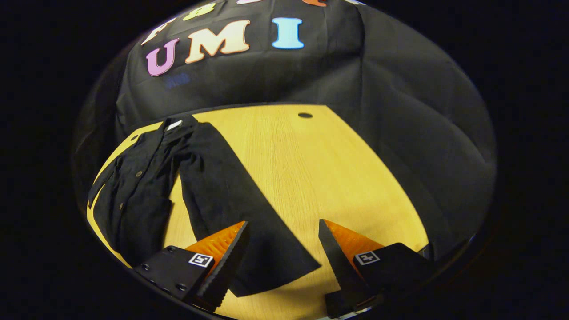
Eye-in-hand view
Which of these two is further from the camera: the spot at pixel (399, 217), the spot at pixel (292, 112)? The spot at pixel (292, 112)
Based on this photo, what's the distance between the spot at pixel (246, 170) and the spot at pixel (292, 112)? Approx. 39.9 cm
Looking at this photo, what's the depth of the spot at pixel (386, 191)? Approx. 26.0 cm
